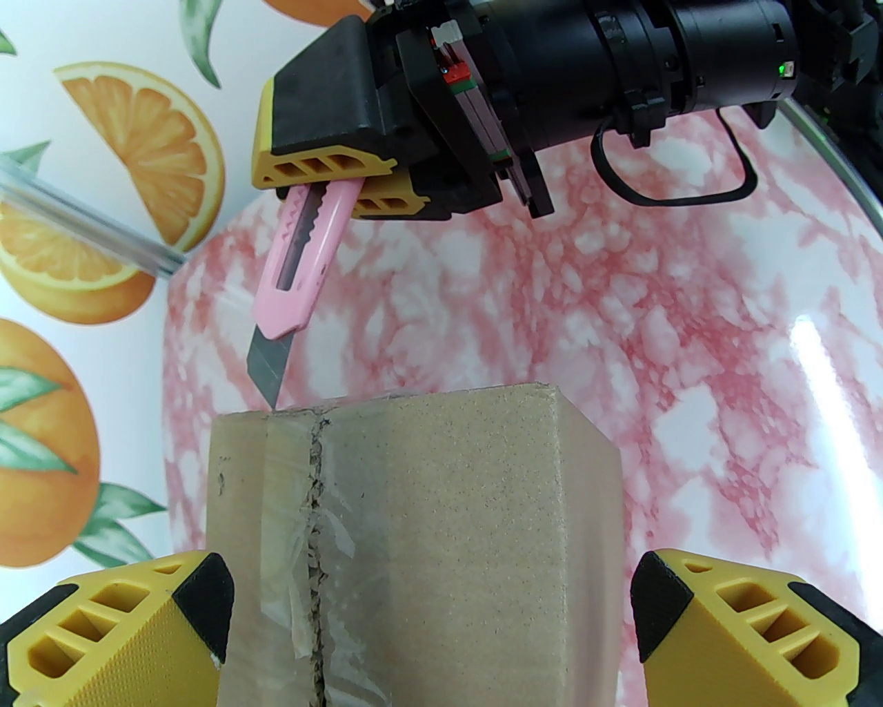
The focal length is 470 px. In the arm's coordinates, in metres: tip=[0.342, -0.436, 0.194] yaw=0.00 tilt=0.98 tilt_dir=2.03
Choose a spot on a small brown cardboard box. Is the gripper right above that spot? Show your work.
Small brown cardboard box: at (421, 551)
Spot straight below the gripper: (448, 563)
Gap right in the image ≈ -0.007 m
Gap up in the image ≈ 0.003 m
Image right, in the arm's axes = (cos(yaw), sin(yaw)) = (cos(0.00), sin(0.00)) = (1.000, 0.000)
Image up, in the arm's axes = (-sin(yaw), cos(yaw)) = (0.000, 1.000)
Move = gap right × image right + gap up × image up = -0.007 × (1.000, 0.000) + 0.003 × (0.000, 1.000) = (-0.007, 0.003) m
New position = tip + move = (0.342, -0.436) + (-0.007, 0.003) = (0.335, -0.433) m
Distance to move = √((-0.007)² + 0.003²) = 0.008 m
Lined up (within 0.02 m)? 0.008 < 0.02, so yes
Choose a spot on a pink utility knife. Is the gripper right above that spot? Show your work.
Pink utility knife: at (314, 217)
Spot straight below the gripper: (448, 563)
Gap right in the image ≈ -0.041 m
Gap up in the image ≈ 0.110 m
Image right, in the arm's axes = (cos(yaw), sin(yaw)) = (cos(0.00), sin(0.00)) = (1.000, 0.000)
Image up, in the arm's axes = (-sin(yaw), cos(yaw)) = (0.000, 1.000)
Move = gap right × image right + gap up × image up = -0.041 × (1.000, 0.000) + 0.110 × (0.000, 1.000) = (-0.041, 0.110) m
New position = tip + move = (0.342, -0.436) + (-0.041, 0.110) = (0.301, -0.326) m
Distance to move = √((-0.041)² + 0.110²) = 0.117 m
Lined up (within 0.02 m)? 0.117 ≥ 0.02, so no
